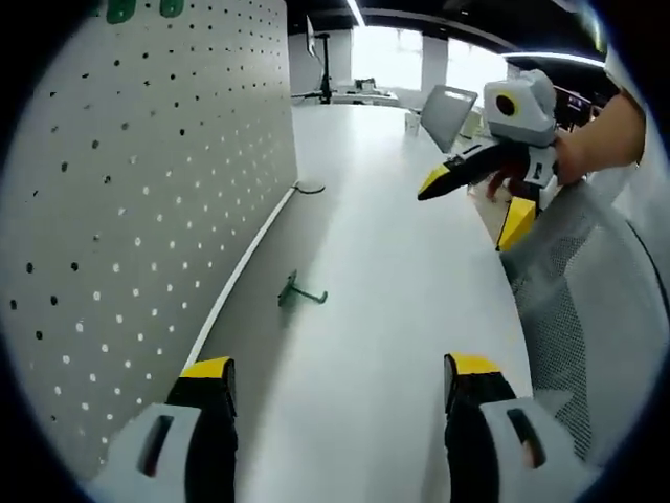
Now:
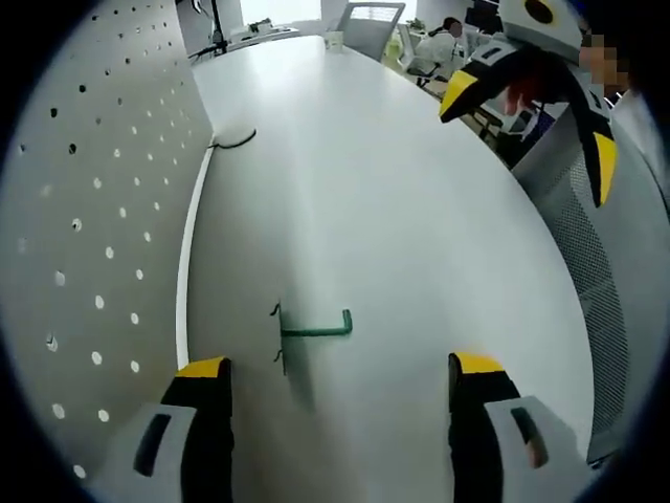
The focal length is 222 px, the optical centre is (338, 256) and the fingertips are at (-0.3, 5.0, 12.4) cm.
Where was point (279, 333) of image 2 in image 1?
[287, 288]
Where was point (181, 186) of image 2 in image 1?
[259, 206]
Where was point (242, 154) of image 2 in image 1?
[311, 201]
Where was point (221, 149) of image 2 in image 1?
[299, 192]
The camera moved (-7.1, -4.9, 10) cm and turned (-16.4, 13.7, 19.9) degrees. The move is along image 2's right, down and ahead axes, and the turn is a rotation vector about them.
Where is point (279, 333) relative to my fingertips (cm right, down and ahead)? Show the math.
In image 1: (287, 288)
Lens distortion: small
Corrected for the turn = (287, 288) rotated by (16.4, -13.7, -19.9) degrees = (233, 251)
Shift in y = 251 - 333 = -82 px
Pixels from centre = 251 - 256 = -5 px
Depth = (focal length * move down - pixels from centre * move ahead) / shift = (222 * (-4.9) - (-5) * 10) / (-82) = (-1087.8 - (-50)) / (-82) = -1037.8 / (-82) = 12.7 cm
Right of the camera ≈ -3.6 cm
Down from the camera ≈ 4.7 cm
From the fingertips = (right, down, depth) - fingertips = (-3.6, 4.7, 12.7) - (-0.3, 5.0, 12.4) = (-3.3, -0.3, 0.3) cm
If I closed now, would that point be between the fingertips? maybe
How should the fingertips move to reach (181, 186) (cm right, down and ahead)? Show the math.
In image 1: (259, 206)
Lens distortion: too large to triangulate
Depth by eye ≈ 14.7 cm
Right of the camera ≈ -13.3 cm
Down from the camera ≈ -6.0 cm
From the fingertips = (right, down, depth) - fingertips = (-13.3, -6.0, 14.7) - (-0.3, 5.0, 12.4) = (-13.0, -11.0, 2.3) cm
If I closed now, would that point be between the fingertips? no
